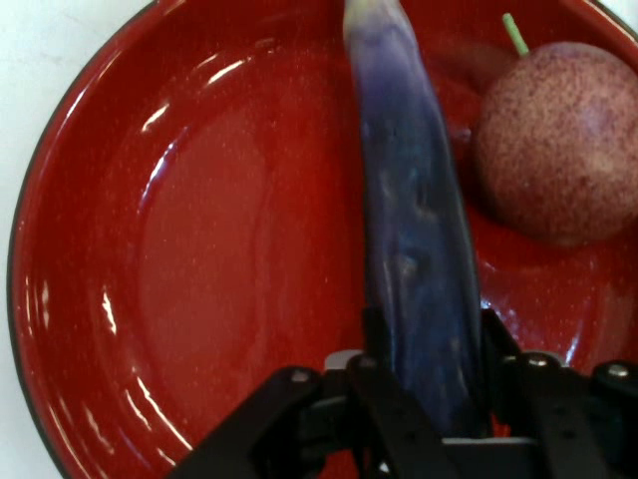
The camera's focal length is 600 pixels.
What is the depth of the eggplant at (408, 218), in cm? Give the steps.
Physical span ≈ 3.0 cm
Edges: (365, 222), (465, 214)
Span in pixels = √((465 - 365)² + (222 - 214)²) = 100 px
Distance from the camera = focal length · physical span / span in pixels = 600 · 3.0 / 100 = 18.0 cm
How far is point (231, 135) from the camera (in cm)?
25.3
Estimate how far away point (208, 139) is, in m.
0.253
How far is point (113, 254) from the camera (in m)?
0.240
